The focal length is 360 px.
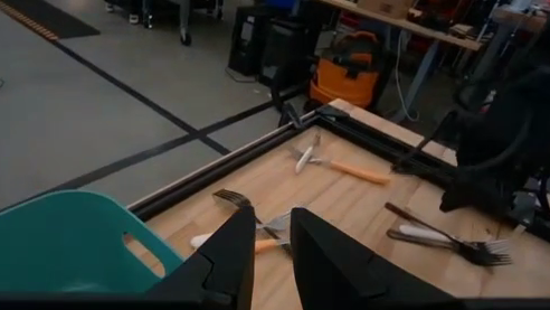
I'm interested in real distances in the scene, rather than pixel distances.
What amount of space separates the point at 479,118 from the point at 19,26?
12.988ft

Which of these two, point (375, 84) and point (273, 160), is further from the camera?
point (375, 84)

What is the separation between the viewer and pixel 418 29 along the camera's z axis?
256.2 centimetres

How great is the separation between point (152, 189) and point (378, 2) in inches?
80.90

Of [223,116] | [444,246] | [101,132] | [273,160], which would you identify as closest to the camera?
[444,246]

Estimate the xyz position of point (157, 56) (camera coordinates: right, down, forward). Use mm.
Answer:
(-1087, -901, 3259)

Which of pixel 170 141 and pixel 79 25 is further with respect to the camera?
pixel 79 25

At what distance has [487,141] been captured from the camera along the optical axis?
16.51 inches

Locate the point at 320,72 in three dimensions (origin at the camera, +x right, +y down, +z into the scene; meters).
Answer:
(0.338, -0.631, 2.832)

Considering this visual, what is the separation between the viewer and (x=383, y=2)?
8.721ft

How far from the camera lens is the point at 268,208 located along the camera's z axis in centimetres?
55.4

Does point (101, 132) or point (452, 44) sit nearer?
point (101, 132)

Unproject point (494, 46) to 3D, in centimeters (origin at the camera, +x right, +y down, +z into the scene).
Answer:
(134.4, -66.5, 234.9)

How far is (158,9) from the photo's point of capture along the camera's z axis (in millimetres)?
3964

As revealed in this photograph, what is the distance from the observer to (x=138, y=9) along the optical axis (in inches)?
155.74

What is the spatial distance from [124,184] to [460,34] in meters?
2.37

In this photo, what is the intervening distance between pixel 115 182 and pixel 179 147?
19.13 inches

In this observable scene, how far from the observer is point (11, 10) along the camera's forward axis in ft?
11.32

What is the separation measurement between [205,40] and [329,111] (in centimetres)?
335.8

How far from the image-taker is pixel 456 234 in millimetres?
604

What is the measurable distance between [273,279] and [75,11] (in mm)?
4374

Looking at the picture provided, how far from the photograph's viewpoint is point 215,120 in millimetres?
2504

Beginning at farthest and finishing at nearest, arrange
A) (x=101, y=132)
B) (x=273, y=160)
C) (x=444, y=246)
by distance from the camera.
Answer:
(x=101, y=132) > (x=273, y=160) > (x=444, y=246)
